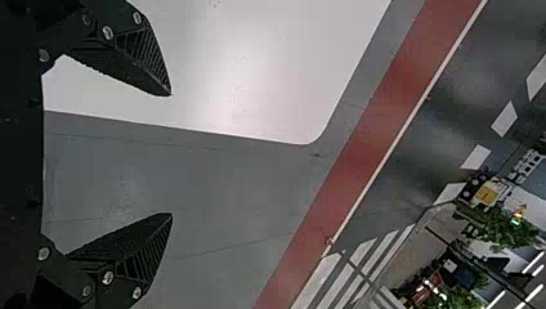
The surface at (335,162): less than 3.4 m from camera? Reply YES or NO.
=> YES
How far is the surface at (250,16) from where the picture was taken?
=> 0.30 m
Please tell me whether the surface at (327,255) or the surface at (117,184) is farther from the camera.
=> The surface at (327,255)
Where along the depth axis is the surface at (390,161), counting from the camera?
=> 3.04 m
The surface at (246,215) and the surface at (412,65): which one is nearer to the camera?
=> The surface at (246,215)
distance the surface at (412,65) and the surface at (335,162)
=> 0.98 m
